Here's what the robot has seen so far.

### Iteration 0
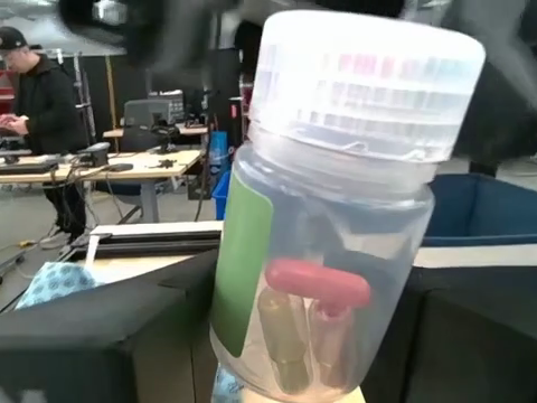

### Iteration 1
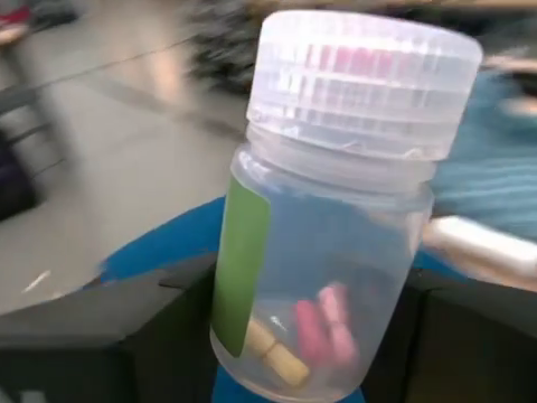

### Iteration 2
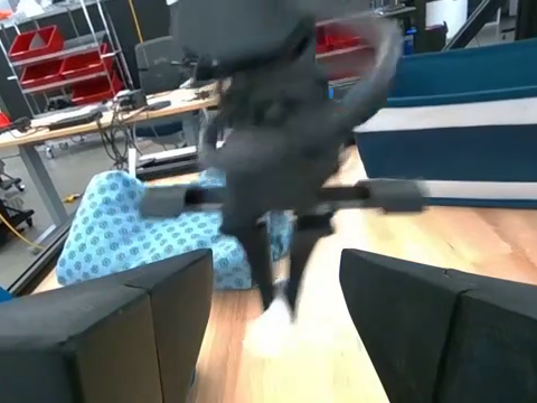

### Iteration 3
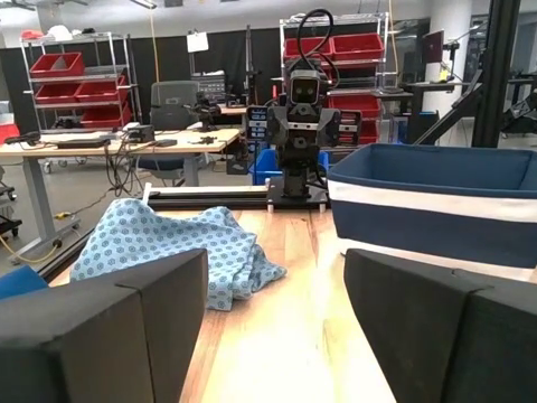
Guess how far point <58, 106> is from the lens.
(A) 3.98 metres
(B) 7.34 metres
A
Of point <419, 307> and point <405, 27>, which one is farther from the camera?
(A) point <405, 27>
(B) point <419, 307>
A
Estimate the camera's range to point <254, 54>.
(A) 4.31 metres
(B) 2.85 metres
A
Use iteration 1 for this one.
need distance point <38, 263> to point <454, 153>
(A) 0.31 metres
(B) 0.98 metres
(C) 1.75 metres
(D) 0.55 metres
C
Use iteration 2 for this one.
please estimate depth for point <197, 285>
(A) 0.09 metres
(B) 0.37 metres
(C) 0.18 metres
A
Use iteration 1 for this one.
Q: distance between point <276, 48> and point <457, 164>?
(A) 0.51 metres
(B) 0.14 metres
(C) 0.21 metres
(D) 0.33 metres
D
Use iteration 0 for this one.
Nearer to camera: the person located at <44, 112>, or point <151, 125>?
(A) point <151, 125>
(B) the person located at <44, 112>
B
